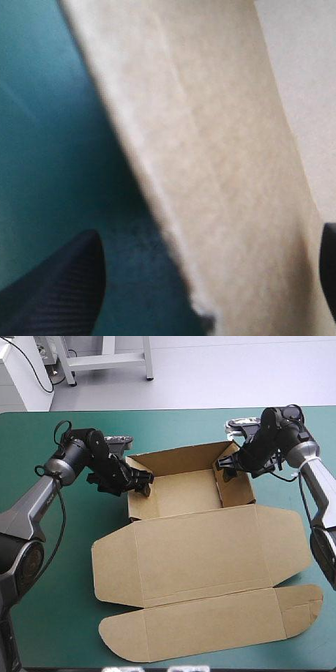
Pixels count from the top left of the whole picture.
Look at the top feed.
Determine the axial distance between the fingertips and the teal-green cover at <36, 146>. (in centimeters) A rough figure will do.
Approximately 5 cm.
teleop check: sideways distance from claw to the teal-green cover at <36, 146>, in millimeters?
My estimate is 74 mm to the left.
